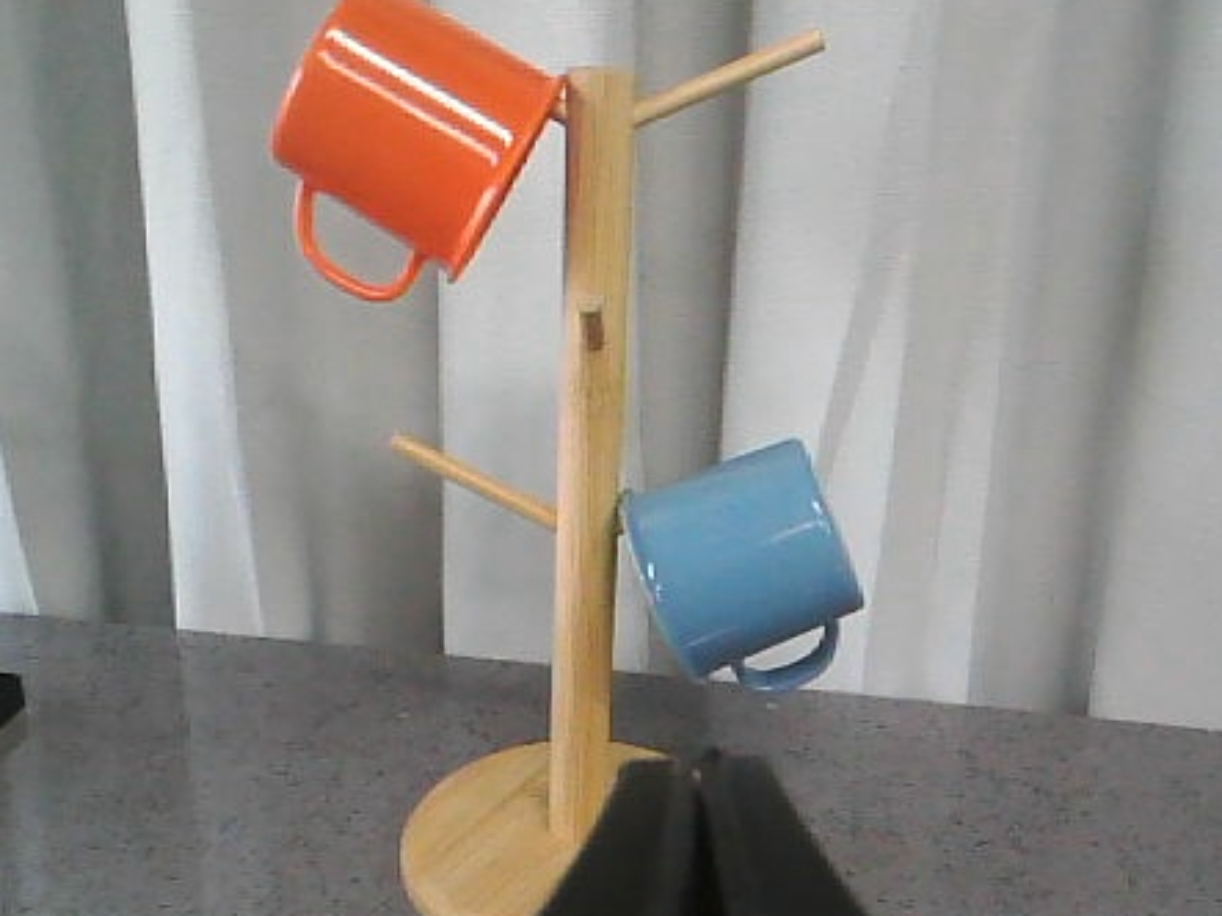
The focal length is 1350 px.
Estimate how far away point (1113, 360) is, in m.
0.601
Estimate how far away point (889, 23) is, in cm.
53.9
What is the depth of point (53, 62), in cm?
62.1
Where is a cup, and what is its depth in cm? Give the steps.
Location: (409, 120)
Edges: (287, 90), (496, 208)
Size in pixels = sqrt((496 - 287)^2 + (208 - 90)^2) = 240 px
Actual size: about 7.1 cm
Distance from the camera = focal length * actual size / size in pixels = 1350 * 7.1 / 240 = 39.9 cm
